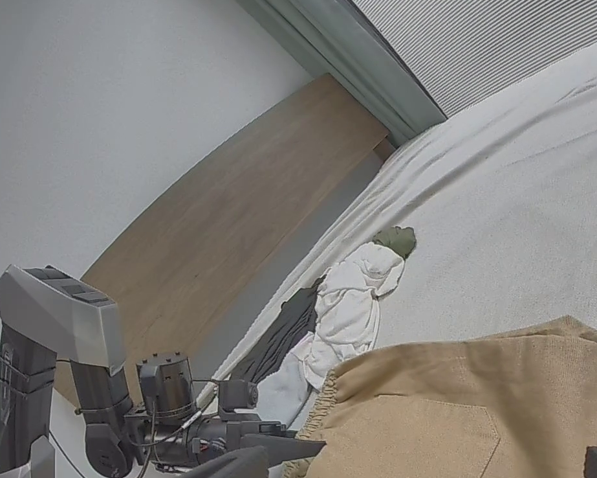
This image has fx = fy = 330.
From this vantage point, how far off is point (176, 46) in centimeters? 131.0
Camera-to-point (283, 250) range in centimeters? 119.4
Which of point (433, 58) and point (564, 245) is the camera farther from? point (433, 58)
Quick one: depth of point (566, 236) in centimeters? 24.8
